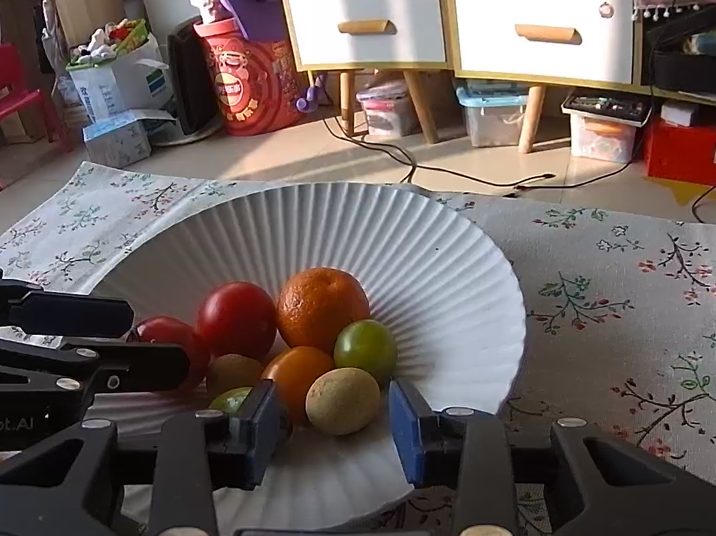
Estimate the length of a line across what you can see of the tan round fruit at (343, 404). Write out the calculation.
True size ≈ 2.3 cm
Edge pixels: (336, 369), (349, 433)
Apparent size = √((349 - 336)² + (433 - 369)²) = 65 px
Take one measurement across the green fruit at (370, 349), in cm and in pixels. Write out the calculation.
True size ≈ 2.5 cm
Edge pixels: (339, 335), (396, 361)
Apparent size = √((396 - 339)² + (361 - 335)²) = 63 px
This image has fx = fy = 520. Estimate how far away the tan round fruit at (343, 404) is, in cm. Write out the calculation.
Depth = focal length · true size / apparent size = 520 · 2.3 / 65 = 18.4 cm
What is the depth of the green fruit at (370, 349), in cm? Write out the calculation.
Depth = focal length · true size / apparent size = 520 · 2.5 / 63 = 20.6 cm
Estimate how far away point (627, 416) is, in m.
0.178
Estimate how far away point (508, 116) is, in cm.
102.8
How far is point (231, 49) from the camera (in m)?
1.225
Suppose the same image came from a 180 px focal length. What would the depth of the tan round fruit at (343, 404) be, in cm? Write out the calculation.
Depth = focal length · true size / apparent size = 180 · 2.3 / 65 = 6.4 cm
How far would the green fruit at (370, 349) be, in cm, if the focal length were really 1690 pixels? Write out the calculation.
Depth = focal length · true size / apparent size = 1690 · 2.5 / 63 = 67.1 cm
